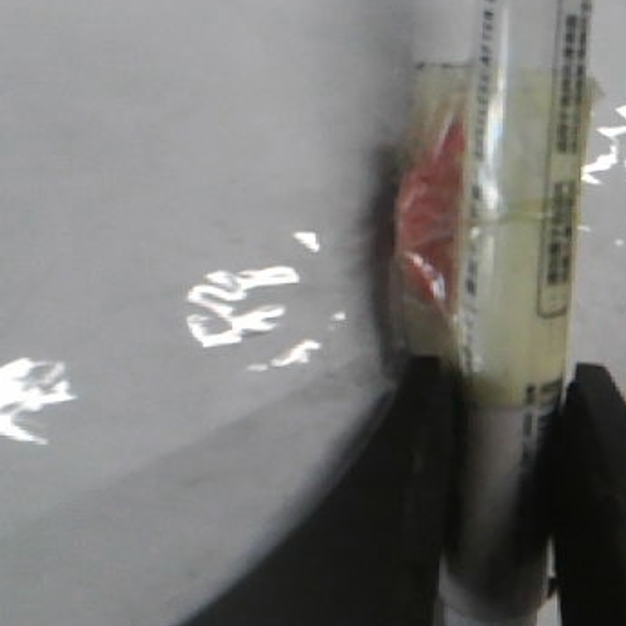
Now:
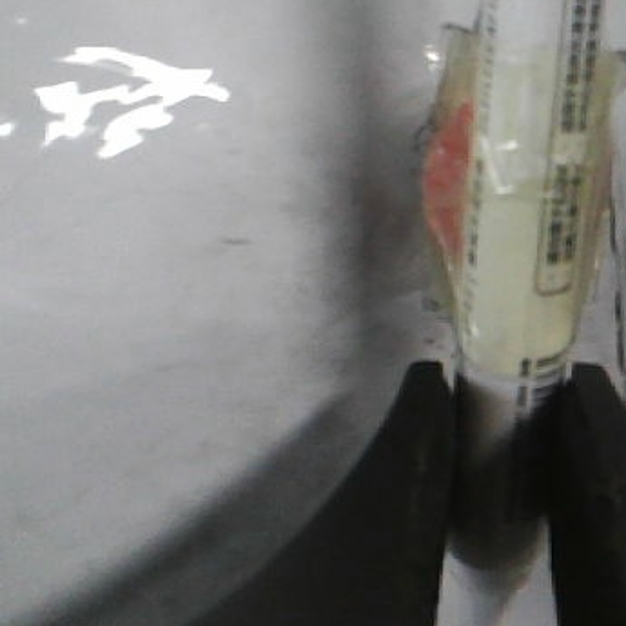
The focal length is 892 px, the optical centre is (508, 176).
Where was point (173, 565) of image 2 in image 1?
out of view
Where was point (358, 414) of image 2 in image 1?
hidden
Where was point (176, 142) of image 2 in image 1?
[178, 240]
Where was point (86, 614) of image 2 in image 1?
out of view
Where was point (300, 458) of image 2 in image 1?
hidden
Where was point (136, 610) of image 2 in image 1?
out of view
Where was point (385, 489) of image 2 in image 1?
on the gripper
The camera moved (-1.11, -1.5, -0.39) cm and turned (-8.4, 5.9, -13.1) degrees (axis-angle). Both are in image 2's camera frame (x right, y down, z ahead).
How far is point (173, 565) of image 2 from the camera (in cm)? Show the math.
Same point in image 1: out of view, so can't triangulate
Depth by eye ≈ 12.2 cm
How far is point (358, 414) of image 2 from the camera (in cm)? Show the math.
Same point in image 1: hidden, so can't triangulate
Depth by eye ≈ 13.8 cm
